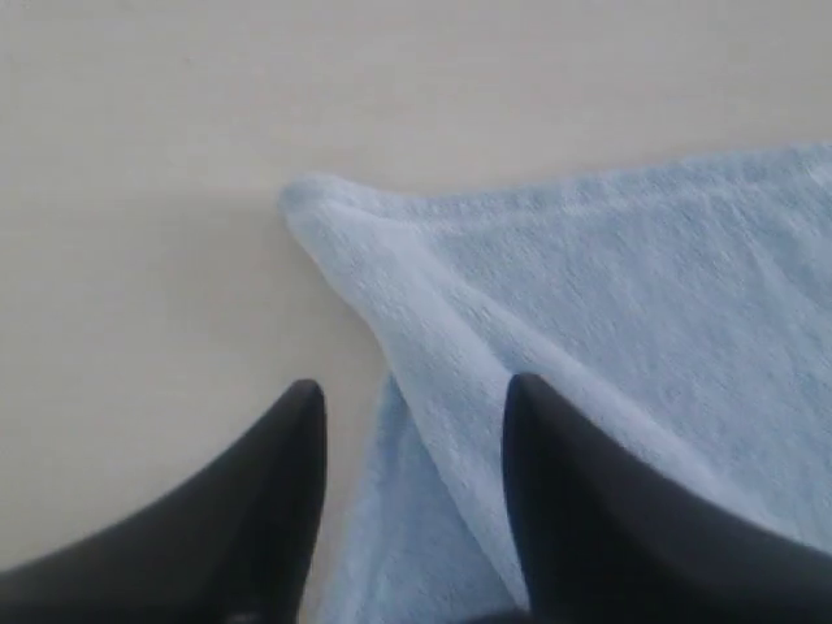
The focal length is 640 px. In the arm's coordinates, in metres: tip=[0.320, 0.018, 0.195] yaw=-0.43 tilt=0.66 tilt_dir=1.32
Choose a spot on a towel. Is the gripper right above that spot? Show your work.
Towel: pixel (663, 291)
Spot straight below the gripper: (472, 466)
Gap right in the image ~ 0.103 m
Gap up in the image ~ 0.090 m
Image right, in the arm's axes = (cos(yaw), sin(yaw)) = (cos(-0.43), sin(-0.43)) = (0.909, -0.417)
Image up, in the arm's axes = (-sin(yaw), cos(yaw)) = (0.417, 0.909)
Move = gap right * image right + gap up * image up = 0.103 * (0.909, -0.417) + 0.090 * (0.417, 0.909) = (0.131, 0.039) m
Target = tip + move = (0.320, 0.018) + (0.131, 0.039) = (0.451, 0.057) m
Distance to move = sqrt(0.131**2 + 0.039**2) = 0.137 m
Lined up (within 0.02 m)? 0.137 >= 0.02, so no
